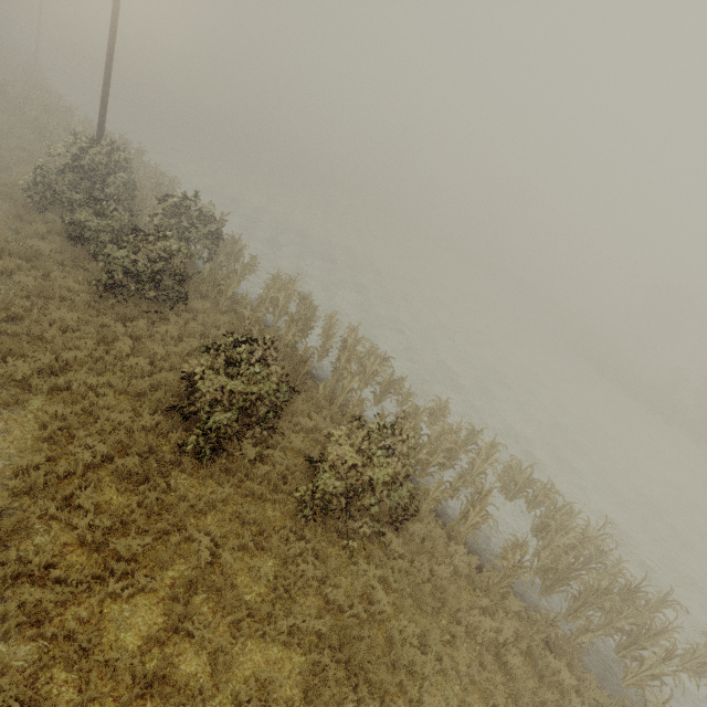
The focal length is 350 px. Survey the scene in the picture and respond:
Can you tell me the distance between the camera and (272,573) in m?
7.15

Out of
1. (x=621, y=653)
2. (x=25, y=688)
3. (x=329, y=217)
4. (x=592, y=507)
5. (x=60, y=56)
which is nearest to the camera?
(x=25, y=688)

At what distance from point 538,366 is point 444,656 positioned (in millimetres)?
26456

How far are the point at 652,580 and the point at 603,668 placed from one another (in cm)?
579

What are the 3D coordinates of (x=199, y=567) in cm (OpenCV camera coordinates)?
(-290, 402, 665)

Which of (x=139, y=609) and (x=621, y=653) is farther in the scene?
(x=621, y=653)

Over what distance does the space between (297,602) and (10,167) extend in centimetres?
2331

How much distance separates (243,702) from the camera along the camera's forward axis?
17.4 feet

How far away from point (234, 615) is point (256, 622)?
475 millimetres

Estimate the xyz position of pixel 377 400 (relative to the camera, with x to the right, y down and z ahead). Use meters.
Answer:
(0.91, 1.80, 13.59)

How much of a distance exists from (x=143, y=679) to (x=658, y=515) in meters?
21.1

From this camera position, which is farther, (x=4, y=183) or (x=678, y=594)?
(x=4, y=183)

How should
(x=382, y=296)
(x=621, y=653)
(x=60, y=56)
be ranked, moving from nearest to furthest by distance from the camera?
(x=621, y=653) < (x=382, y=296) < (x=60, y=56)

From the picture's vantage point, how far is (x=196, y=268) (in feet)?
55.8

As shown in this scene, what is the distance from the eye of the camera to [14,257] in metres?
11.2

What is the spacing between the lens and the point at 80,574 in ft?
19.3

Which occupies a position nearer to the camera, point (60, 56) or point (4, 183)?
point (4, 183)

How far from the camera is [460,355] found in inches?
915

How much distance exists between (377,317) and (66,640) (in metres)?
19.3

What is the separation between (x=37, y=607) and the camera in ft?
16.8

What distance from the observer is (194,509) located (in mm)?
7215
